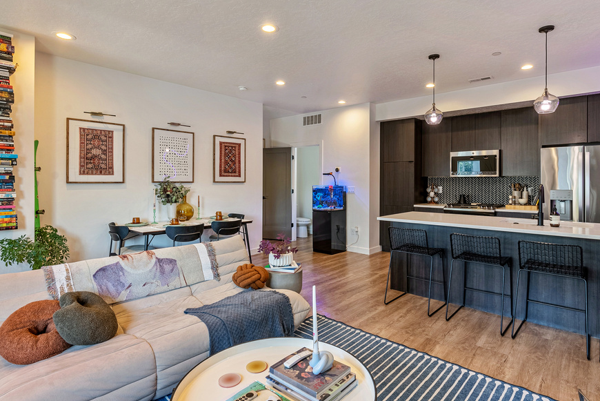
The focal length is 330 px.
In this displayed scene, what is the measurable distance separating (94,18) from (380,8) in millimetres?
2471

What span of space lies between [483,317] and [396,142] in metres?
3.56

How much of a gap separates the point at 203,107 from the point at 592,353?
540cm

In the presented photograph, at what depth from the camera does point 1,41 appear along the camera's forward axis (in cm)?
321

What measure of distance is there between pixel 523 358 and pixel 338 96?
4321 mm

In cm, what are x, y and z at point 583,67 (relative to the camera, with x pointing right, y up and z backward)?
(352, 165, -380)

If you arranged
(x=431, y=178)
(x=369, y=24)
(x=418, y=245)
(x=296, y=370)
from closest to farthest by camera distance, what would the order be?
(x=296, y=370)
(x=369, y=24)
(x=418, y=245)
(x=431, y=178)

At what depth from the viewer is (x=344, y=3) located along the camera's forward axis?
8.40 feet

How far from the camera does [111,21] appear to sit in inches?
117

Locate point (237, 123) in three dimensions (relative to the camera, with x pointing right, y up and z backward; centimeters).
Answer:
(-106, 133, -568)

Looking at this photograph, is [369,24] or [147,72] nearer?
[369,24]

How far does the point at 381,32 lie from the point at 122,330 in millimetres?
3181

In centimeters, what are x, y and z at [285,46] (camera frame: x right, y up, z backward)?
(-15, 163, -343)

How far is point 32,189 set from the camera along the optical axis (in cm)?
352

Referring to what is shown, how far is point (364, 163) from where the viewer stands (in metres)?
5.85

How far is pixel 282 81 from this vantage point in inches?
183

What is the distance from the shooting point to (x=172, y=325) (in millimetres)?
2172

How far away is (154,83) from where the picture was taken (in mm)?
4730

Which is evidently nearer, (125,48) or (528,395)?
(528,395)

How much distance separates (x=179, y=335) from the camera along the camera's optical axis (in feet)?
6.73

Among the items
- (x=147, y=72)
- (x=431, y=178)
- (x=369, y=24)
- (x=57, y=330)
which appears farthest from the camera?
(x=431, y=178)

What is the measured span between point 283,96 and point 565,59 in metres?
3.85

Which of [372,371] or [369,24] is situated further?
[369,24]
